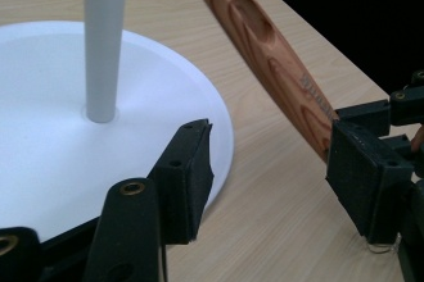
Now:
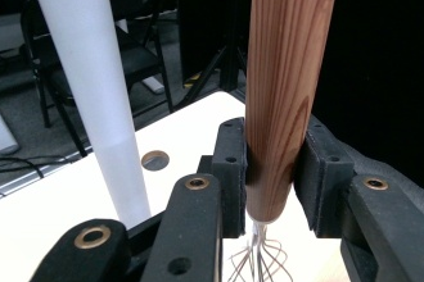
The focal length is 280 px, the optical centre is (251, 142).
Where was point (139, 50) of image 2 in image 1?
out of view
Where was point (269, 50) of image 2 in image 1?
moved
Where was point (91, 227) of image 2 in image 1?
on the gripper
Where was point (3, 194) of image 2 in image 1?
out of view
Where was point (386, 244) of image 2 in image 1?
on the gripper
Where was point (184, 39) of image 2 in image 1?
out of view
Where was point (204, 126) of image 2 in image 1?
out of view
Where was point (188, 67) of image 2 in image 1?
out of view
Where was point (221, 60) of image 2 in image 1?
out of view
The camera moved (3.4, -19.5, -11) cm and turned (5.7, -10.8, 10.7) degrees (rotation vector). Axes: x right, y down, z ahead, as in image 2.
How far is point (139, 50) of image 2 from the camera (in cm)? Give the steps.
In image 1: out of view, so can't triangulate
Depth by eye: about 113.5 cm
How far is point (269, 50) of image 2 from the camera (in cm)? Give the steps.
In image 1: it moved, so can't triangulate
Depth by eye: about 7.4 cm
